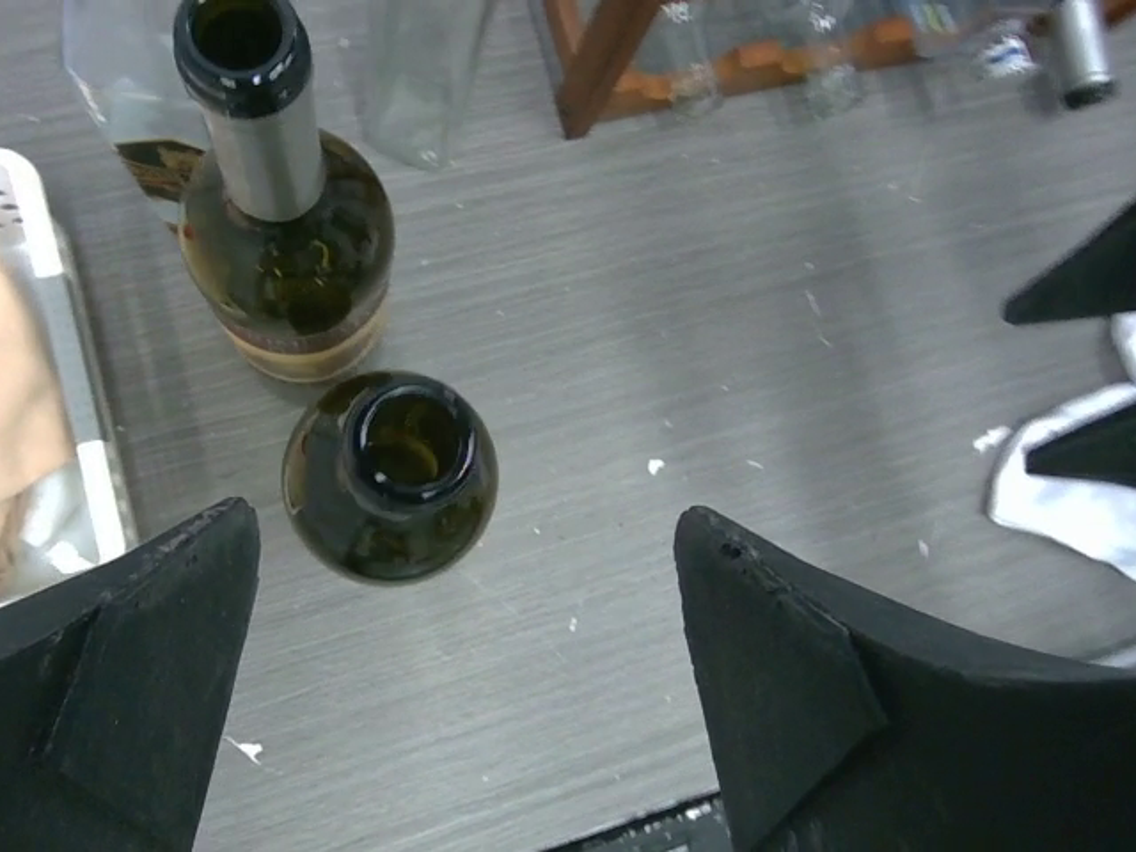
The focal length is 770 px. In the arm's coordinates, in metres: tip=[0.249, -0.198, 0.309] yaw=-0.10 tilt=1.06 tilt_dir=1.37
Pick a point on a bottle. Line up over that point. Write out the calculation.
Bottle: at (389, 462)
Spot straight below the gripper: (415, 540)
Gap right in the picture ≈ -0.014 m
Gap up in the picture ≈ 0.012 m
Picture right, in the arm's axes = (cos(yaw), sin(yaw)) = (cos(-0.10), sin(-0.10)) = (0.995, -0.100)
Picture up, in the arm's axes = (-sin(yaw), cos(yaw)) = (0.100, 0.995)
Move = gap right * picture right + gap up * picture up = -0.014 * (0.995, -0.100) + 0.012 * (0.100, 0.995) = (-0.013, 0.013) m
Goal = tip + move = (0.249, -0.198) + (-0.013, 0.013) = (0.236, -0.185) m
Distance to move = sqrt((-0.013)^2 + 0.013^2) = 0.018 m
Lined up before moving (within 0.02 m)? 0.018 < 0.02, so yes
